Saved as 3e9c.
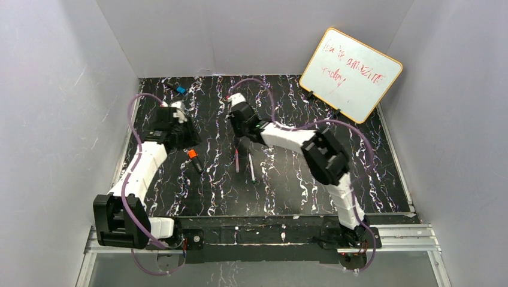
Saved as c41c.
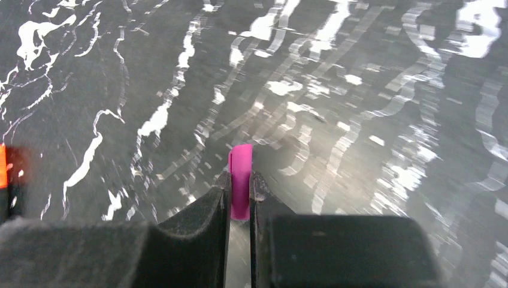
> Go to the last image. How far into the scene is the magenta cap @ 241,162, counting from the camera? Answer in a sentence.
The magenta cap @ 241,162 sits about 14.7 cm away.
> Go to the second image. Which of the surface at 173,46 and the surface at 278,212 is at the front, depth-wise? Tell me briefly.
The surface at 278,212, I think.
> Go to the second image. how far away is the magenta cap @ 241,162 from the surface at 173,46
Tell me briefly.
Estimated: 11.9 cm.
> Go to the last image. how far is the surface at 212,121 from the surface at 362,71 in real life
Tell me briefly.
roughly 12.0 cm
